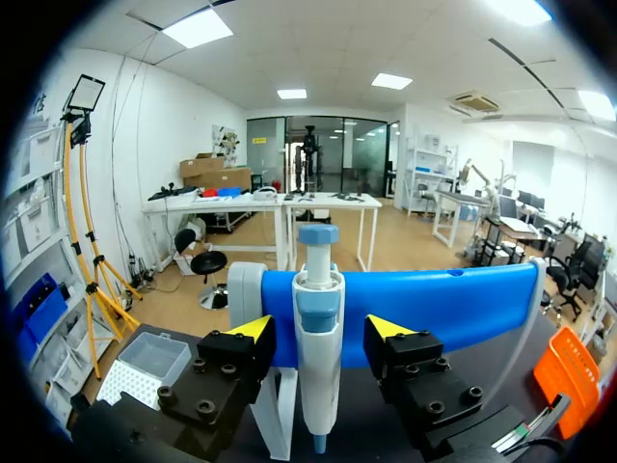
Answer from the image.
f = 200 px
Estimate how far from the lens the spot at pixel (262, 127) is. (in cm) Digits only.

493.7

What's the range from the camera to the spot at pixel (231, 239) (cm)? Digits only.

275.3

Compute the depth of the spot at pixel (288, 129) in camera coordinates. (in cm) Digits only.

498.1

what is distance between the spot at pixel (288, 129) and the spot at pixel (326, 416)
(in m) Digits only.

5.885

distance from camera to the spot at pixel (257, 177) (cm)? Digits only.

395.8

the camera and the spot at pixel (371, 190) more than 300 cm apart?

yes

